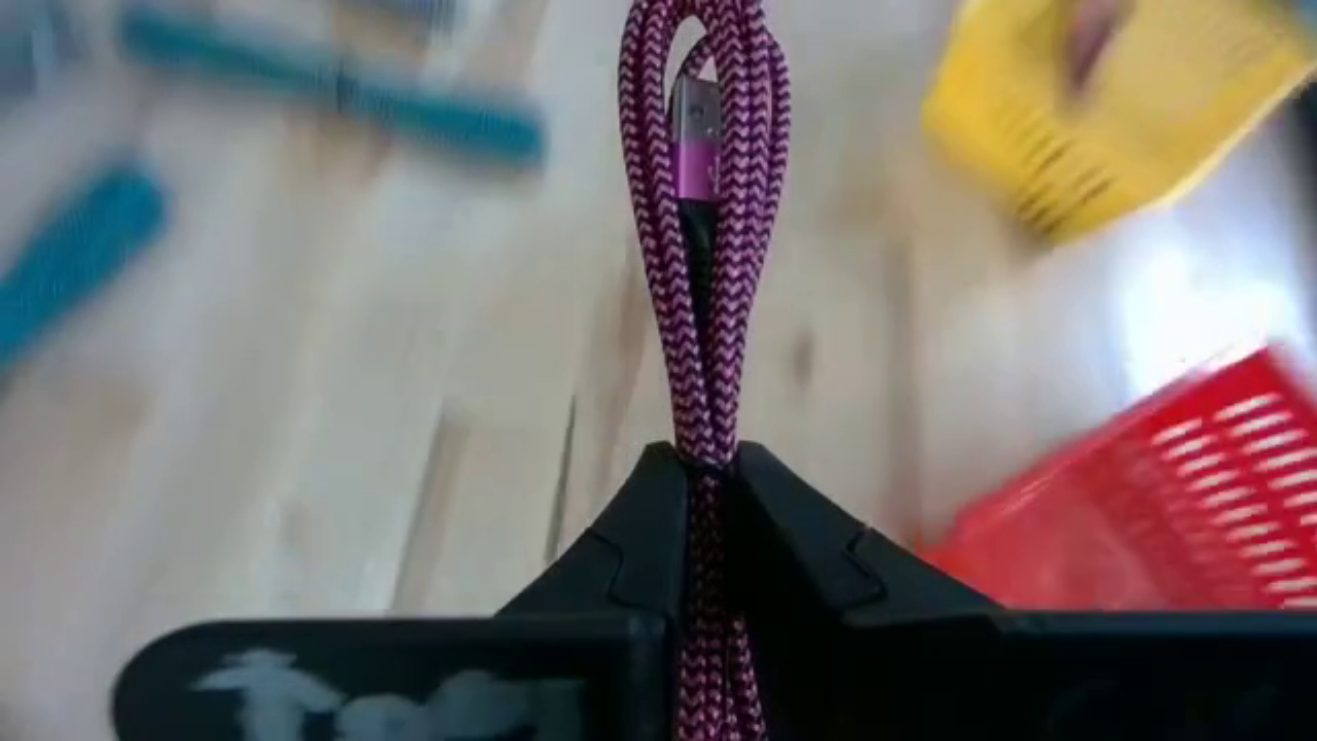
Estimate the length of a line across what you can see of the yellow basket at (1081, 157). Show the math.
Physical size ≈ 14.4 cm
Edge pixels: (924, 120), (1256, 120)
Size in pixels = 1256 − 924 = 332 px
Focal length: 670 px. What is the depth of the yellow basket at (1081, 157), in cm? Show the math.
Distance = focal length × physical size / size in pixels = 670 × 14.4 / 332 = 29.1 cm
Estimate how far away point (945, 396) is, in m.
0.261
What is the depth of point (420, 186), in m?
0.259
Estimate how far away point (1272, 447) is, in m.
0.229
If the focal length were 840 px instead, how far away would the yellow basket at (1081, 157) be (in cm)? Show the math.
Distance = focal length × physical size / size in pixels = 840 × 14.4 / 332 = 36.4 cm
